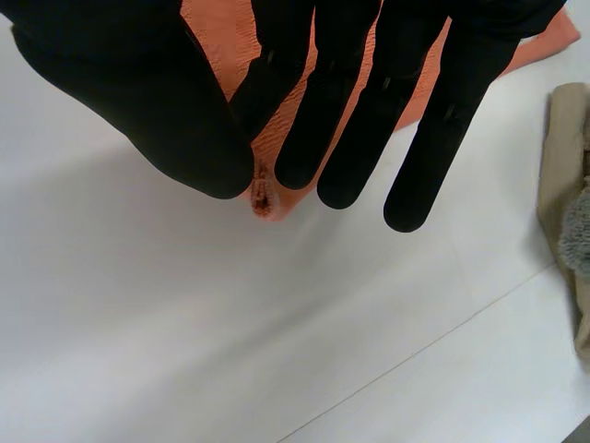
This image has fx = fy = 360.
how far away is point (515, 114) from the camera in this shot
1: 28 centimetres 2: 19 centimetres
1

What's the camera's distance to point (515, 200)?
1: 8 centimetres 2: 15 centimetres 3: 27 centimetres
3

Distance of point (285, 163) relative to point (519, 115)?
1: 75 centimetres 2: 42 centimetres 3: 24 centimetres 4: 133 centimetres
3

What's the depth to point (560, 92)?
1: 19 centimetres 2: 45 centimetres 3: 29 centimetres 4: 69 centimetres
3

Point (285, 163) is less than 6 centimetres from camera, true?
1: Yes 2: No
2

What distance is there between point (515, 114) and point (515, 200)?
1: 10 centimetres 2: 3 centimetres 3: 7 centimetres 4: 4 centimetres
3

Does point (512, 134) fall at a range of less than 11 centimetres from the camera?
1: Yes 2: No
2

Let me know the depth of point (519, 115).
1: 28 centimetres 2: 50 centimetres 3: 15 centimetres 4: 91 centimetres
1

